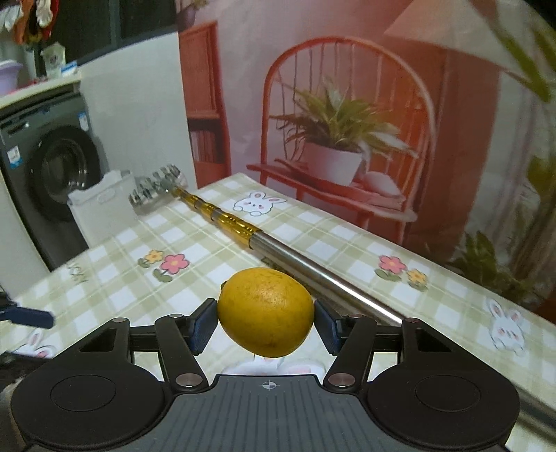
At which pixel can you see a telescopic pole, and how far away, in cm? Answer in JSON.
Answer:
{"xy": [278, 249], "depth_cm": 33.1}

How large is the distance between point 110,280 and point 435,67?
0.64m

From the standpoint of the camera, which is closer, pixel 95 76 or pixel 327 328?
pixel 327 328

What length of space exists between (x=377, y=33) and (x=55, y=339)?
711mm

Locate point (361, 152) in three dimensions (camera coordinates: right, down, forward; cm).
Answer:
(20.2, -19.6, 50.7)

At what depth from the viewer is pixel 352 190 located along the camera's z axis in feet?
1.87

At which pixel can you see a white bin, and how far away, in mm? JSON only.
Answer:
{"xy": [101, 209], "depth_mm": 977}

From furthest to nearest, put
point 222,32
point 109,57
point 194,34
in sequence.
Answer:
point 109,57 > point 194,34 > point 222,32

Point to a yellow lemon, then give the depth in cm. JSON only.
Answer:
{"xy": [266, 311], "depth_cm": 12.1}

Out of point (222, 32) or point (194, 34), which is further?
point (194, 34)

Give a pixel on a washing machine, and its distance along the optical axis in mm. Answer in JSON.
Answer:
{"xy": [52, 174], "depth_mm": 966}

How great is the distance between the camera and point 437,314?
0.26 metres

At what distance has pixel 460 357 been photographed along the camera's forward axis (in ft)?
0.18

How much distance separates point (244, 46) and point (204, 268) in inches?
21.76

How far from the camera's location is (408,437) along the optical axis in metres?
0.03

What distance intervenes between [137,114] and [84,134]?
32.1cm

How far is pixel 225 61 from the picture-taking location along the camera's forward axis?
569 mm

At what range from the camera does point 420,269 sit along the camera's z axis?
326mm

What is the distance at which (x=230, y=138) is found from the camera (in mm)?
715

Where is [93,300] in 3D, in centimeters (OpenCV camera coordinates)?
(-23.7, 7.8, 29.3)

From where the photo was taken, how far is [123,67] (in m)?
0.96
